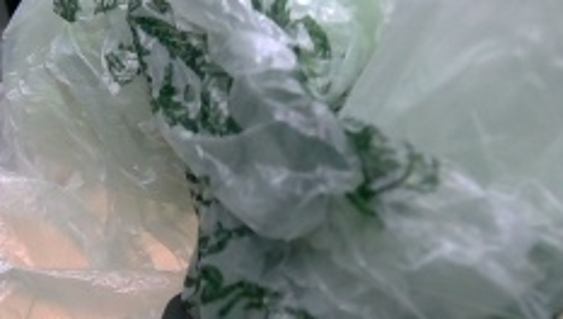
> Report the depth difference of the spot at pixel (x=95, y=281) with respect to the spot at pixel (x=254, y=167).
The spot at pixel (x=95, y=281) is 3.7 inches farther back.
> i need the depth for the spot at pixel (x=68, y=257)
Roughly 6.6 inches.
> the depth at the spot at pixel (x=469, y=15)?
Roughly 2.7 inches from the viewpoint.
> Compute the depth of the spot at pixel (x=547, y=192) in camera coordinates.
It's 2.6 inches away.
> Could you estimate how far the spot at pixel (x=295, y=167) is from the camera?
Estimated at 2.6 inches.
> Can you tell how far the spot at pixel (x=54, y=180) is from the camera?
I'd say 6.8 inches.
